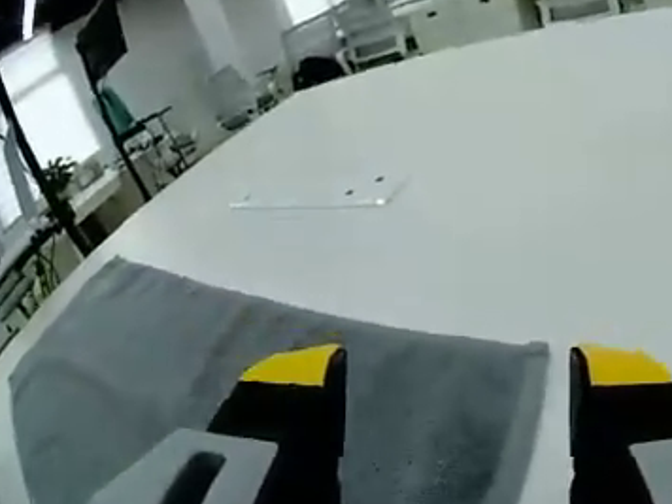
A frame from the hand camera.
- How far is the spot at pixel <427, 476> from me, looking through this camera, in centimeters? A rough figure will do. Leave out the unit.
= 16
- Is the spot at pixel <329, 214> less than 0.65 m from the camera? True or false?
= true
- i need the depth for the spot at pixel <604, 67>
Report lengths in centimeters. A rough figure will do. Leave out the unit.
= 38
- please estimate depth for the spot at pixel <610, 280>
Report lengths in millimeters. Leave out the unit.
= 182
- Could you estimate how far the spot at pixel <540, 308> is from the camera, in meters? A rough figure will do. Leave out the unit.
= 0.20
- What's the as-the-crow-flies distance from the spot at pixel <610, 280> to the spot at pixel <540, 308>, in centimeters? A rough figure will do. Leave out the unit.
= 4
